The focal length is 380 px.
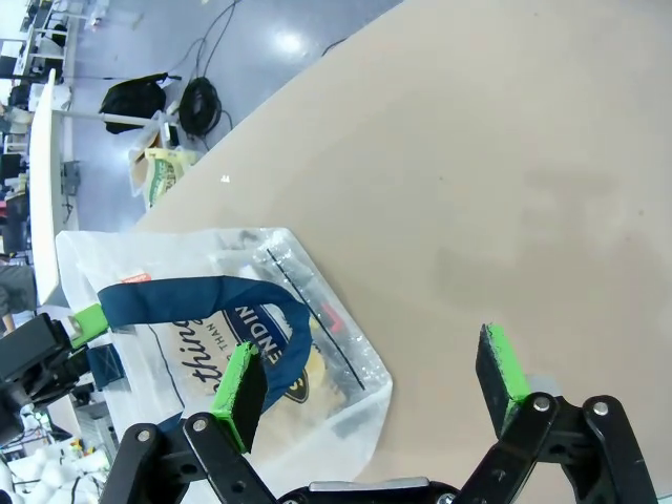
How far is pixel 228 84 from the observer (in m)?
1.767

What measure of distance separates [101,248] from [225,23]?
79.91 inches

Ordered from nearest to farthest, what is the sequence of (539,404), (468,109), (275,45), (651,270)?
(539,404) → (651,270) → (468,109) → (275,45)

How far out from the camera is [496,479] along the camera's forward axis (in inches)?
2.75

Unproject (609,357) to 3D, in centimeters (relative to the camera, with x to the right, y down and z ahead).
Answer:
(24.5, 8.2, 26.7)

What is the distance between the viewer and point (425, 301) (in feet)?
1.296

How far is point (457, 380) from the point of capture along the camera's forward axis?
1.208 ft

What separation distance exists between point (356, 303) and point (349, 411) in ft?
0.424

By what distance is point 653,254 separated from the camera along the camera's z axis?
24.1cm

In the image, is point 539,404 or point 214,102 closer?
point 539,404

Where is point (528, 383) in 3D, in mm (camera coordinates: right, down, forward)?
(61, 37, 104)

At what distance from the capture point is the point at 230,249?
1.347ft

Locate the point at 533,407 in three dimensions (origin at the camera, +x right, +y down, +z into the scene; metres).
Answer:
(0.056, 0.039, 0.089)

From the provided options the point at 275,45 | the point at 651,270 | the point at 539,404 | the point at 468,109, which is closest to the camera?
the point at 539,404

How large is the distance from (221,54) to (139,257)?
1.907 meters

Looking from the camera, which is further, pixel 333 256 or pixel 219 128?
pixel 219 128

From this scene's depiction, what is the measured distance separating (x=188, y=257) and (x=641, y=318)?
0.426 meters

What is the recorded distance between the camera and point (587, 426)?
8.2cm

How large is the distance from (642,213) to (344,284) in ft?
1.108

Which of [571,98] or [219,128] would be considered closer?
[571,98]

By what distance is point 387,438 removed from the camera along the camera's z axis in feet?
1.387

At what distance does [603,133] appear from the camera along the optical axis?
26.7cm

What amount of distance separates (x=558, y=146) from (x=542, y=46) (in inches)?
4.26
